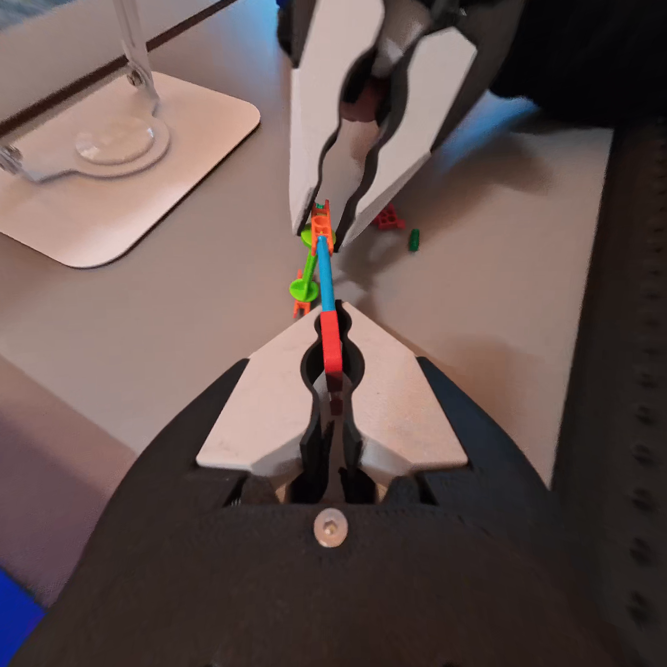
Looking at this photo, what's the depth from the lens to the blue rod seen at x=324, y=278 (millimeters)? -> About 119 mm.
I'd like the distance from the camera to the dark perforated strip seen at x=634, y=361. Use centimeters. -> About 16.0 cm.
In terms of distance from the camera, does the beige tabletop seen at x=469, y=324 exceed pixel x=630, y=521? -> Yep.
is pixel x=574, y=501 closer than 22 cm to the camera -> Yep.
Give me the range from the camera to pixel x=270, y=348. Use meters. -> About 0.100 m.
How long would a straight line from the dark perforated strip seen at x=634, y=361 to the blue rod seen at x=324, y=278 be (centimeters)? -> About 18.5 cm.
